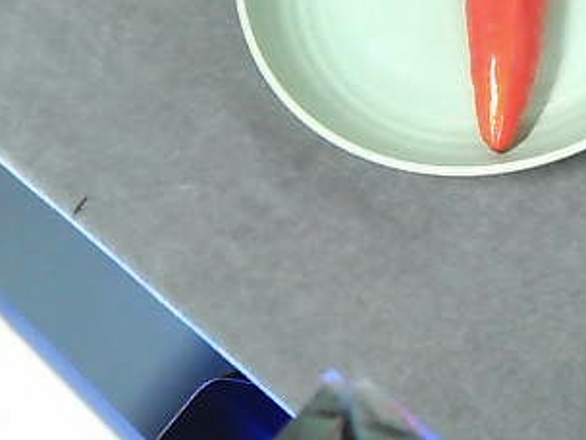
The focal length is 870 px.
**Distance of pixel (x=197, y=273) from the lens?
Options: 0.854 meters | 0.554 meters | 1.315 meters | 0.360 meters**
0.360 meters

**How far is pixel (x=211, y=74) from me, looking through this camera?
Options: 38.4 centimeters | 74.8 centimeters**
38.4 centimeters

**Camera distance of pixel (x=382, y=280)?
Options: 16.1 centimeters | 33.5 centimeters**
33.5 centimeters

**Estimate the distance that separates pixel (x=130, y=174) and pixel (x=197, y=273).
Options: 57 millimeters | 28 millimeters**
57 millimeters

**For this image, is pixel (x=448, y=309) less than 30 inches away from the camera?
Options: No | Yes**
Yes

